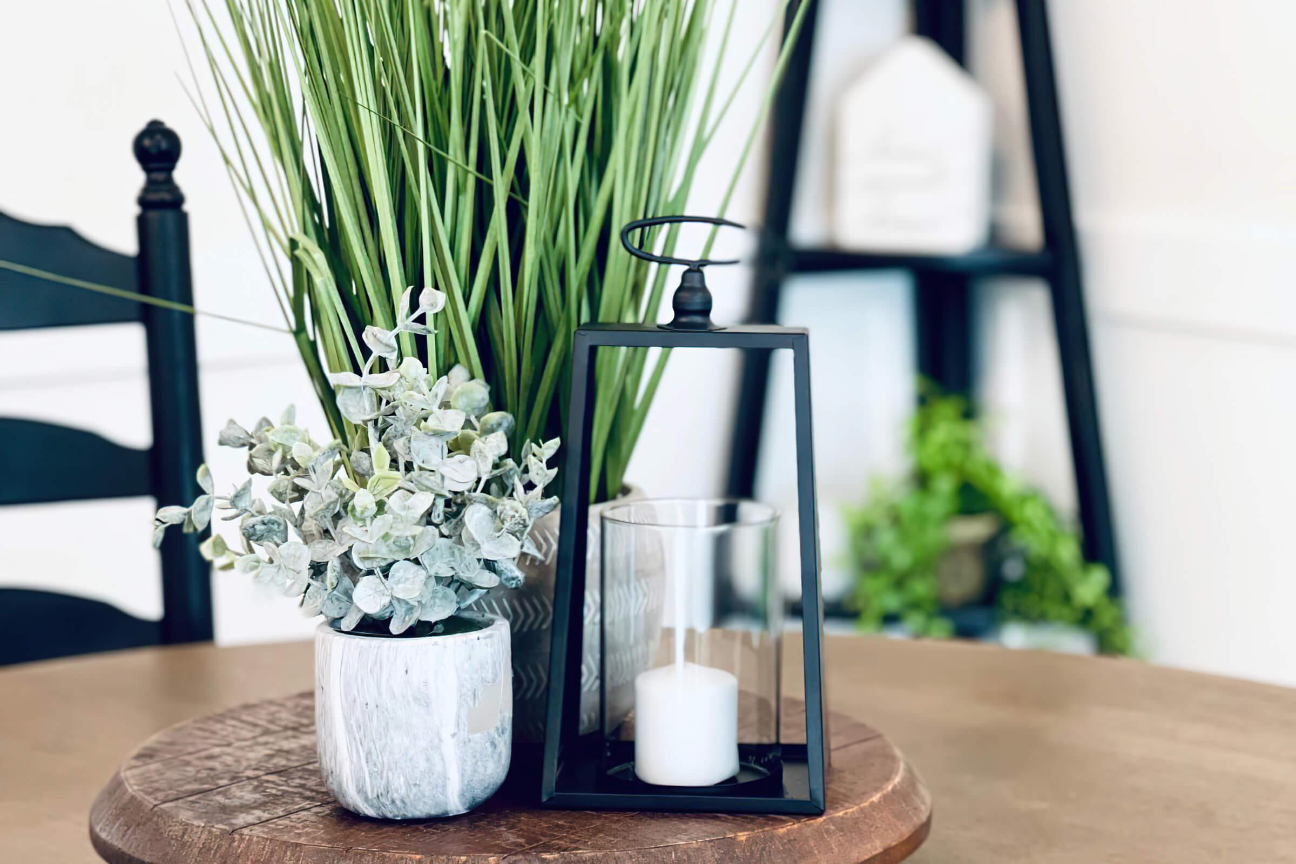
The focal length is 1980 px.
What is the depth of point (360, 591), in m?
0.995
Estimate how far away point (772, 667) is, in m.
1.083
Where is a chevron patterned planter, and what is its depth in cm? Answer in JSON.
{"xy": [541, 618], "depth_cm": 112.4}
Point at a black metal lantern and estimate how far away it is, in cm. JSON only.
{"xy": [608, 745], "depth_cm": 109.3}
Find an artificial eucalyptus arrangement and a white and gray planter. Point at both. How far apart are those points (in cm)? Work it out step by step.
Artificial eucalyptus arrangement: pixel (383, 494), depth ≈ 100.6 cm
White and gray planter: pixel (413, 719), depth ≈ 101.7 cm
Difference across the image ≈ 11.7 cm
Depth difference = 101.7 - 100.6 = 1.1 cm
Total distance = √(difference across the image² + depth difference²) = √(11.7² + 1.1²) = 11.8 cm
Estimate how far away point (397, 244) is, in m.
1.073
